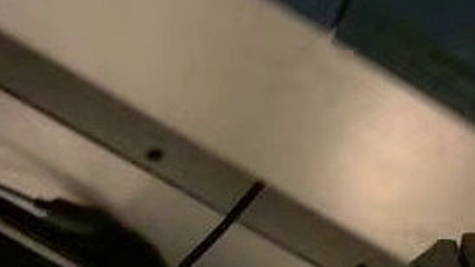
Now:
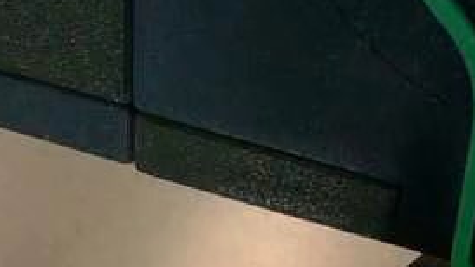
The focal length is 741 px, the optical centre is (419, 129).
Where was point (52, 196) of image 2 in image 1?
hidden
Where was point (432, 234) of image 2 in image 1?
moved
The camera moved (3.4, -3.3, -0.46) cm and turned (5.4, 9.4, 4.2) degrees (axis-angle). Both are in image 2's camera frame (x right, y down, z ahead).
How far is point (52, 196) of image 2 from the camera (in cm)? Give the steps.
In image 1: hidden, so can't triangulate
Depth by eye ≈ 23.3 cm
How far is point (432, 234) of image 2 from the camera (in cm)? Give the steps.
In image 1: it moved, so can't triangulate
Depth by eye ≈ 11.8 cm
